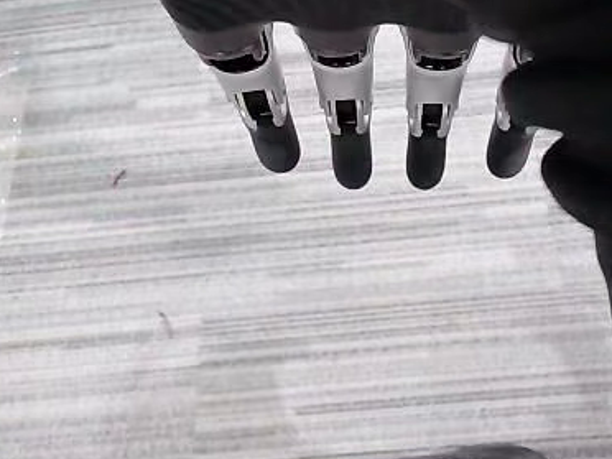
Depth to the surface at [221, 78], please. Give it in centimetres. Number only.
14.3

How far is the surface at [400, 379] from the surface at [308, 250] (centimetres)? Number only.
20.6

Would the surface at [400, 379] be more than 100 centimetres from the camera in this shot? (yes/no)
no

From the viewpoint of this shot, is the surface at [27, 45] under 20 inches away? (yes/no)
no

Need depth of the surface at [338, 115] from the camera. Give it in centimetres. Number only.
17.3

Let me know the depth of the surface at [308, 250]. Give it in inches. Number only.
25.9

